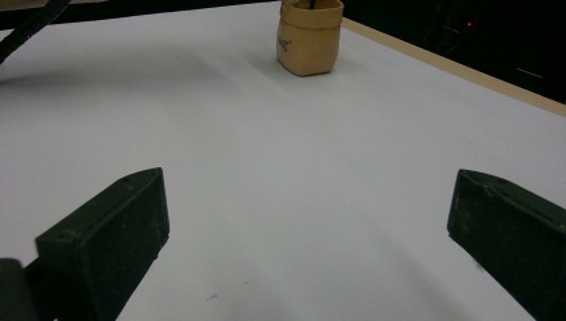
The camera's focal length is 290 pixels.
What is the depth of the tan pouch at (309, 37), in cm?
34.3
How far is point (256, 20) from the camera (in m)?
0.523
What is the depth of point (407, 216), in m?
0.197
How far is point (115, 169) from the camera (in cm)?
22.3
